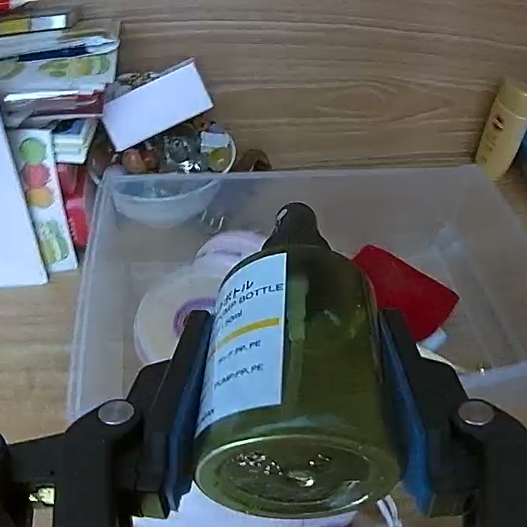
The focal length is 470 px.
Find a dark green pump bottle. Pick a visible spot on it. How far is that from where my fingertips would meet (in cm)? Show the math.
Where the fingertips would meet: at (297, 327), depth ≈ 13.1 cm
Dark green pump bottle: at (291, 426), depth ≈ 6.9 cm
Forward = object depth − fingertip depth = 6.9 − 13.1 = -6.2 cm
Right of the fingertips ≈ -0.1 cm
Down from the fingertips ≈ 0.0 cm
Distance = √(forward² + right² + down²) = √((-6.2)² + (-0.1)² + 0.0²) = 6.2 cm
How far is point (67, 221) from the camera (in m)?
0.28
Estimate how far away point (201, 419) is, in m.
0.08
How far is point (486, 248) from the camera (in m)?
0.31
